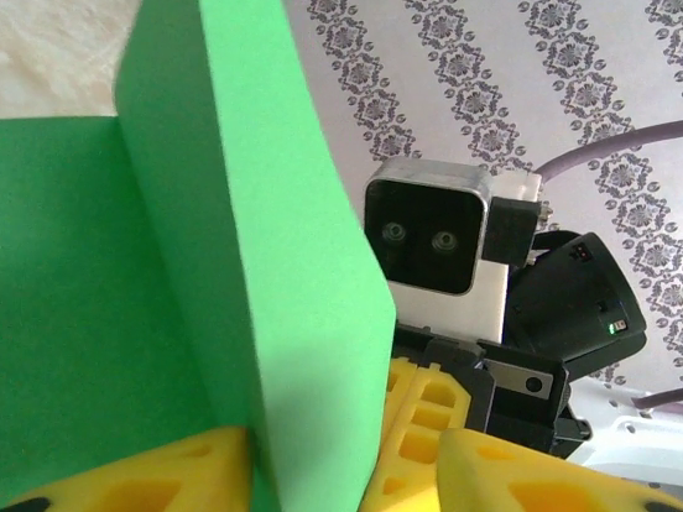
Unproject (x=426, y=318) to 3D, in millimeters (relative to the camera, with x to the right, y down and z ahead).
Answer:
(35, 26, 199)

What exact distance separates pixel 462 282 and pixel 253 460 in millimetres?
105

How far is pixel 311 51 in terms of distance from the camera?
0.761 m

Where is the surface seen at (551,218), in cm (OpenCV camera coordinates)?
(29.1, -5.2, 67.7)

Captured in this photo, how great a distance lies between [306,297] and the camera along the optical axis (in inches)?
3.37

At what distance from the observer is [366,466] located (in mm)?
118

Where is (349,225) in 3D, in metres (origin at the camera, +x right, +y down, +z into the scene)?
(0.002, -0.006, 0.094)

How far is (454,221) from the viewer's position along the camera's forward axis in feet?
0.536

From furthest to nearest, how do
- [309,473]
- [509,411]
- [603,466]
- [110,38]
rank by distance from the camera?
[110,38] > [603,466] > [509,411] > [309,473]

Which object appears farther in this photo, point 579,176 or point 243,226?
point 579,176

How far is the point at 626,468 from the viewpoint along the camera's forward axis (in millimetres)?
312

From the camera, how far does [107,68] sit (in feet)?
1.664

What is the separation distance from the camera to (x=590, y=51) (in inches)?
25.73

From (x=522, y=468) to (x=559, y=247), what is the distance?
0.200m

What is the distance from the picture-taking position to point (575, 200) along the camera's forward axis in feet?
2.185

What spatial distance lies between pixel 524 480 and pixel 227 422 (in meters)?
0.061

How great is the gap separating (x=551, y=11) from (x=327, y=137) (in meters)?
0.353

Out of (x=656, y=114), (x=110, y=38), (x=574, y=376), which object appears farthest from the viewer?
(x=656, y=114)

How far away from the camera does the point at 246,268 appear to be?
0.074 metres

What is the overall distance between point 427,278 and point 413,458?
65 mm

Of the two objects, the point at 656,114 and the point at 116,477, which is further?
the point at 656,114

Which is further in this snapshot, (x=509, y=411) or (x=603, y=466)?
(x=603, y=466)

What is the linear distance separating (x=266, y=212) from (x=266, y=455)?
4.5cm
